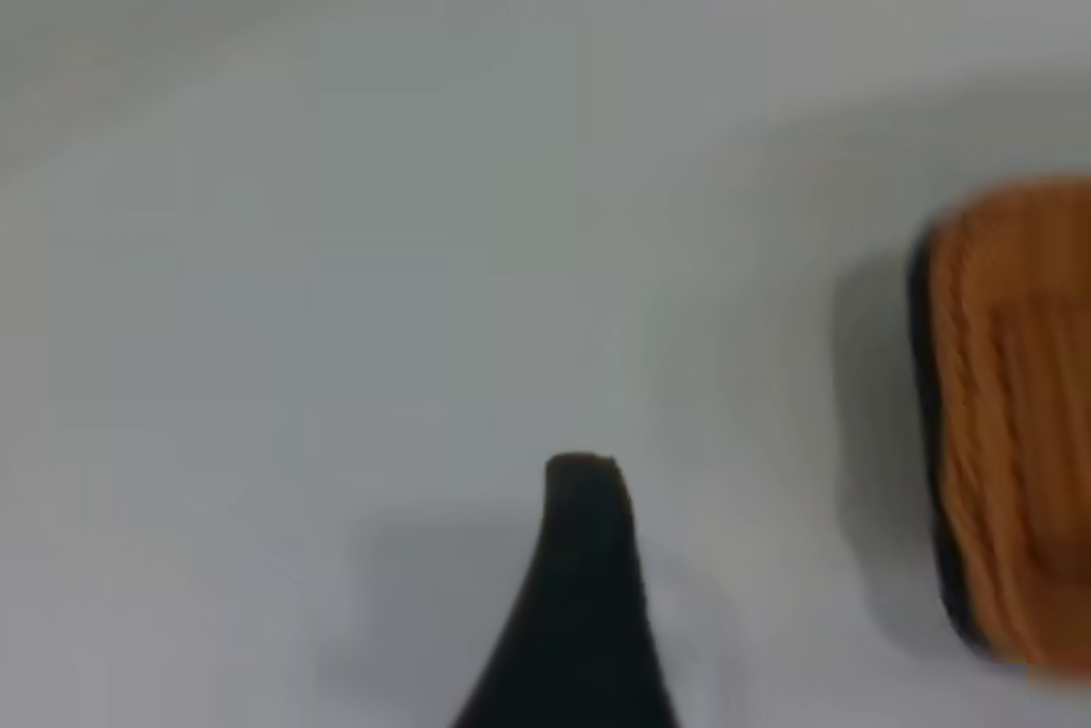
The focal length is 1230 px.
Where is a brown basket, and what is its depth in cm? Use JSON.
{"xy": [1021, 448], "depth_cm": 55.6}
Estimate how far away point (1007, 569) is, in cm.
46.9
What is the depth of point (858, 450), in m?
0.609
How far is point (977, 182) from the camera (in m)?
0.636
